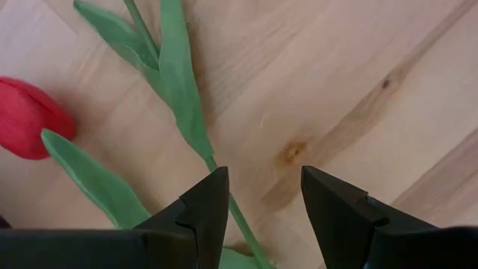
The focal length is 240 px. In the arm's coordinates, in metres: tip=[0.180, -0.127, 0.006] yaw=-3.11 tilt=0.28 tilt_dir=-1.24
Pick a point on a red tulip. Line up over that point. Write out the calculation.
Red tulip: at (26, 118)
Going straight down, the gripper lands at: (263, 167)
Offset right in the image ≈ -0.122 m
Offset up in the image ≈ 0.029 m
Image right, in the arm's axes = (cos(yaw), sin(yaw)) = (cos(-3.11), sin(-3.11)) = (-1.000, -0.032)
Image up, in the arm's axes = (-sin(yaw), cos(yaw)) = (0.032, -1.000)
Move = offset right × image right + offset up × image up = -0.122 × (-1.000, -0.032) + 0.029 × (0.032, -1.000) = (0.123, -0.025) m
New position = tip + move = (0.180, -0.127) + (0.123, -0.025) = (0.303, -0.152) m
Distance to move = √(0.123² + (-0.025)²) = 0.126 m
Already lined up (within 0.02 m)? 0.126 ≥ 0.02, so no
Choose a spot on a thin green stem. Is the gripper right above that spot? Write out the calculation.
Thin green stem: at (237, 215)
Going straight down, the gripper lands at: (263, 167)
Offset right in the image ≈ -0.014 m
Offset up in the image ≈ -0.027 m
Image right, in the arm's axes = (cos(yaw), sin(yaw)) = (cos(-3.11), sin(-3.11)) = (-1.000, -0.032)
Image up, in the arm's axes = (-sin(yaw), cos(yaw)) = (0.032, -1.000)
Move = offset right × image right + offset up × image up = -0.014 × (-1.000, -0.032) + (-0.027) × (0.032, -1.000) = (0.013, 0.027) m
New position = tip + move = (0.180, -0.127) + (0.013, 0.027) = (0.193, -0.100) m
Distance to move = √(0.013² + 0.027²) = 0.030 m
Lined up (within 0.02 m)? 0.030 ≥ 0.02, so no
